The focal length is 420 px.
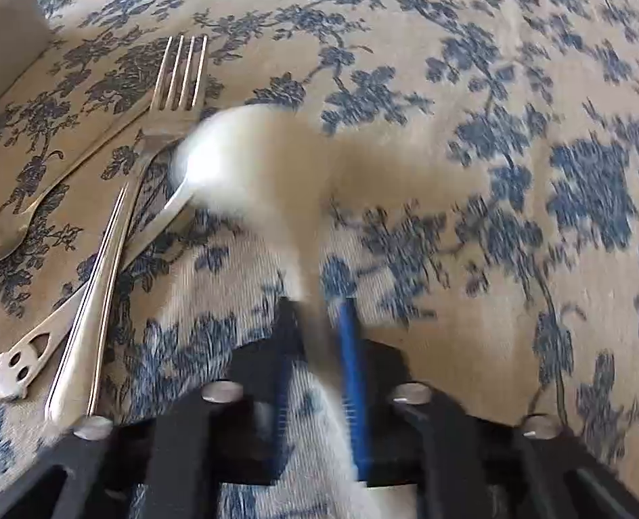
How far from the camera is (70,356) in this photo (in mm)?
121

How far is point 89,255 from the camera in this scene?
0.14 metres

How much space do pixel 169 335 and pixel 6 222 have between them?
4.01 inches

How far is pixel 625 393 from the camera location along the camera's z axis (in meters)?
0.12

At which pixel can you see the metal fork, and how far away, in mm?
[176,80], 185 mm

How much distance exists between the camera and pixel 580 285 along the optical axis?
0.450 ft

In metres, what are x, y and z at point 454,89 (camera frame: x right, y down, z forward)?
(0.066, -0.081, 0.182)

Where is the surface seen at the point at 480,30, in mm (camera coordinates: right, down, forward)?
(97, -133, 206)

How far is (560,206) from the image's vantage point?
0.15m

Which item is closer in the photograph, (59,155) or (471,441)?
(471,441)

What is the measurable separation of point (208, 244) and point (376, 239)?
6.0cm

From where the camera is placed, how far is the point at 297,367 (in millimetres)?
127

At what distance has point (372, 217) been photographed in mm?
150

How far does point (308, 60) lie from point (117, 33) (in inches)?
5.07

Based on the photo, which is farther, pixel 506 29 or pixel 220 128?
pixel 506 29

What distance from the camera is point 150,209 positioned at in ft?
0.50

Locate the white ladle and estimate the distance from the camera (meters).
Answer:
(252, 166), 0.141 meters

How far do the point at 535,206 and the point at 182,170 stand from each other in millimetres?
145
